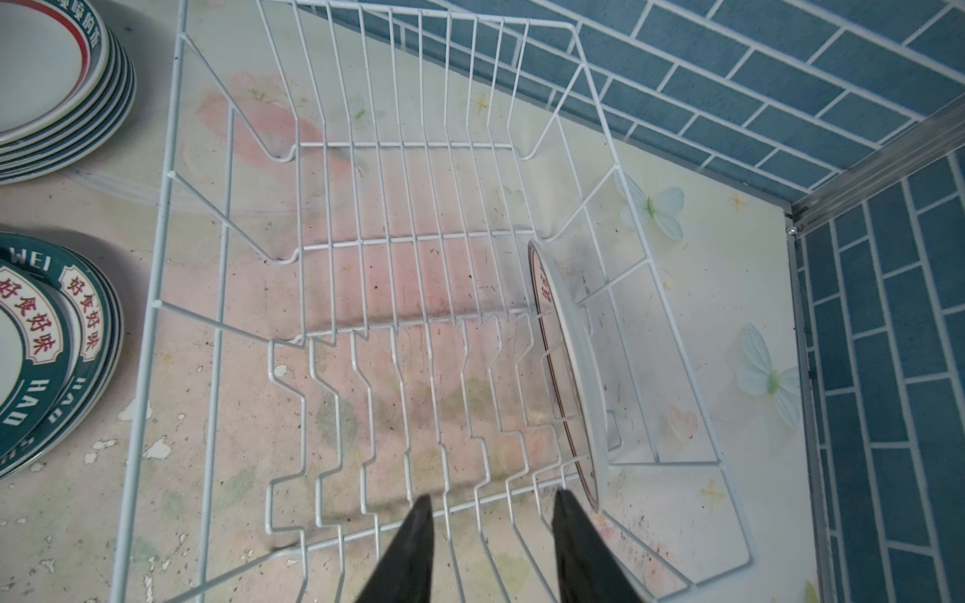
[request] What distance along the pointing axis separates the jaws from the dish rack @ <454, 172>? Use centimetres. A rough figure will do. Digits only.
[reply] 36
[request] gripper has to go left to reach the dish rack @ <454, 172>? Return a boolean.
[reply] true
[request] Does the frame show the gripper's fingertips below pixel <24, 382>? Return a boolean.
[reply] true
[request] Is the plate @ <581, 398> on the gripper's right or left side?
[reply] right
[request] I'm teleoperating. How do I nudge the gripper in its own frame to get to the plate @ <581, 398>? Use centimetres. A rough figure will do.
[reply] 5 to the right, 2 down, 7 forward
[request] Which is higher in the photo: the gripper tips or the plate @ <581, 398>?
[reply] the plate @ <581, 398>
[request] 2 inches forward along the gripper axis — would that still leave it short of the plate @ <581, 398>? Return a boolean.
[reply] true
